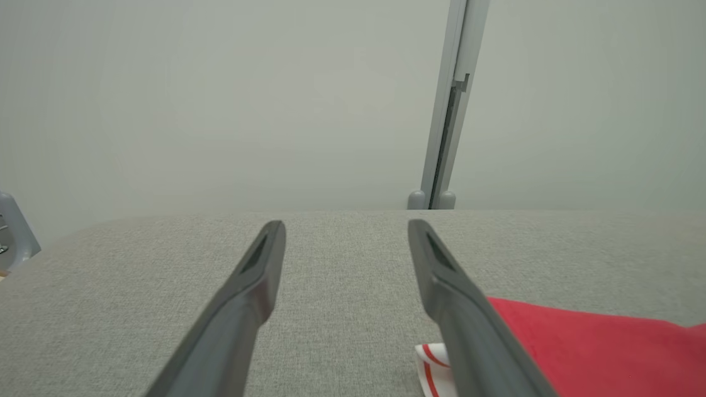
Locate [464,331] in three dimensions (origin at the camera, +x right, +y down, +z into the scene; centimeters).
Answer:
(2.5, 3.0, 6.7)

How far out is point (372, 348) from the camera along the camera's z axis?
8.33 inches

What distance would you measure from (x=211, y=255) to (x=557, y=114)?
736 mm

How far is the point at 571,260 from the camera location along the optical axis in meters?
0.308

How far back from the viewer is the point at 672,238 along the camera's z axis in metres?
0.360

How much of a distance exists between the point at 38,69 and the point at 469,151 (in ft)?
2.936

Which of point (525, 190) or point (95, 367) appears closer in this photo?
point (95, 367)

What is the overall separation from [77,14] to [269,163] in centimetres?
42.9

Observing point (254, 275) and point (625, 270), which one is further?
point (625, 270)

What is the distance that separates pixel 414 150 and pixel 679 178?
2.350ft

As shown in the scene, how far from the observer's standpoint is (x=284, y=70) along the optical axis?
0.607 m

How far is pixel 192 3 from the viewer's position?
0.546 metres

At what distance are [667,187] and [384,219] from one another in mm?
881

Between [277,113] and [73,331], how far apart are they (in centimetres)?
50.7

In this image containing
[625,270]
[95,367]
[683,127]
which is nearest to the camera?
[95,367]

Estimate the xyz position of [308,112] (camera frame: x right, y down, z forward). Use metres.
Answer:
(-0.091, -0.179, 0.646)

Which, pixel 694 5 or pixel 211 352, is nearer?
pixel 211 352

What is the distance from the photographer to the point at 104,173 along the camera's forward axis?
67.8 centimetres

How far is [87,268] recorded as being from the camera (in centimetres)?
29.4

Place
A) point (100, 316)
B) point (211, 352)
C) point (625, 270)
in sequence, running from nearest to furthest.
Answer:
1. point (211, 352)
2. point (100, 316)
3. point (625, 270)

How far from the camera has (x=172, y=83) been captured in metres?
0.604

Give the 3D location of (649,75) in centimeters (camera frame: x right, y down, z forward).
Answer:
(64.2, -26.8, 63.7)

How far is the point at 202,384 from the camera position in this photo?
5.5 cm
